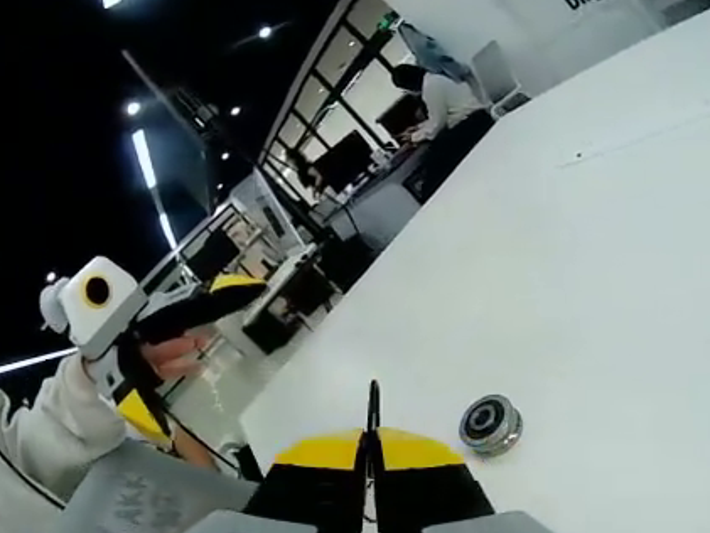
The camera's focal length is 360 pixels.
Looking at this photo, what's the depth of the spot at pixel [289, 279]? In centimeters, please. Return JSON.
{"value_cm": 84.5}

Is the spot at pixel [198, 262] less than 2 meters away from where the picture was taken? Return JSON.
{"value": false}

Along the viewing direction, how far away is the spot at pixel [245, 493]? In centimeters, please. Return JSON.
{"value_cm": 34.1}

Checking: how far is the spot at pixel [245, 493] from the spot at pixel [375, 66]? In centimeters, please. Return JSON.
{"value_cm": 422.9}

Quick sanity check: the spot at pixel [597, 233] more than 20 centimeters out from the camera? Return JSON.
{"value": true}

